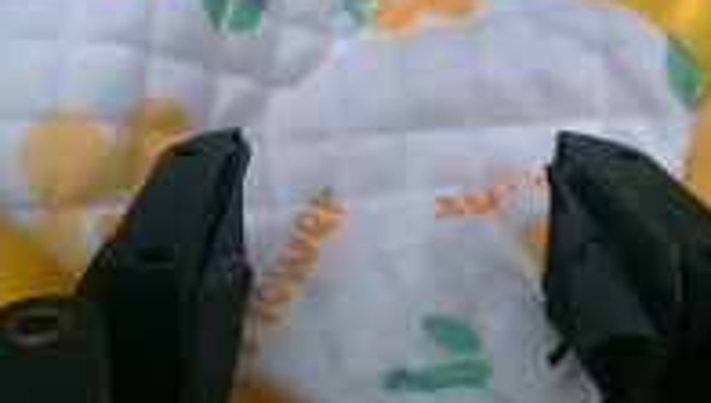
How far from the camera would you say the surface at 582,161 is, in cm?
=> 9.3 cm.
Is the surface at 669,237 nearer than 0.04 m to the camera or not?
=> No.
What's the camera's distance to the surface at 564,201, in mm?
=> 96 mm.
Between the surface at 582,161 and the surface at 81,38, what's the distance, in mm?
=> 66 mm.
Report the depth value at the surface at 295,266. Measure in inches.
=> 4.1 in.
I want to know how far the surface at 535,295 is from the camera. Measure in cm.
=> 10.3 cm.
